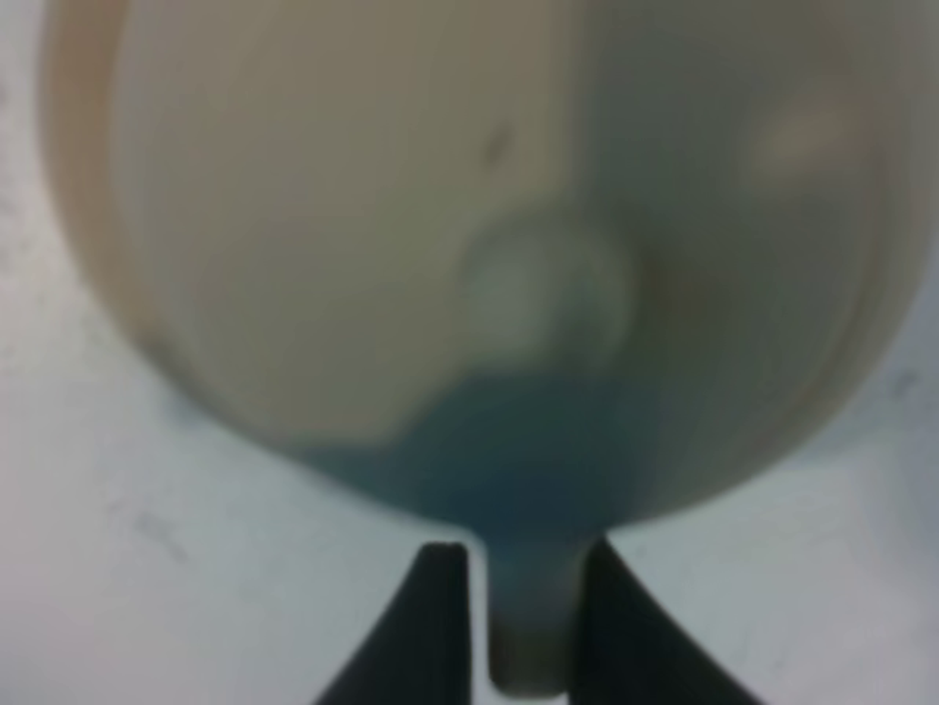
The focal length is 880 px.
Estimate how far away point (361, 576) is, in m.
0.163
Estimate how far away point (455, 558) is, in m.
0.109
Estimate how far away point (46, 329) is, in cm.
13.9
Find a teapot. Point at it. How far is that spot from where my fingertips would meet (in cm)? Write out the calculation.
Where the fingertips would meet: at (500, 585), depth ~ 12.0 cm
Teapot: at (367, 234), depth ~ 13.9 cm
Forward = object depth - fingertip depth = 13.9 - 12.0 = 1.9 cm
Right of the fingertips ~ -2.0 cm
Down from the fingertips ~ -5.0 cm
Distance = sqrt(forward**2 + right**2 + down**2) = sqrt(1.9**2 + (-2.0)**2 + (-5.0)**2) = 5.7 cm
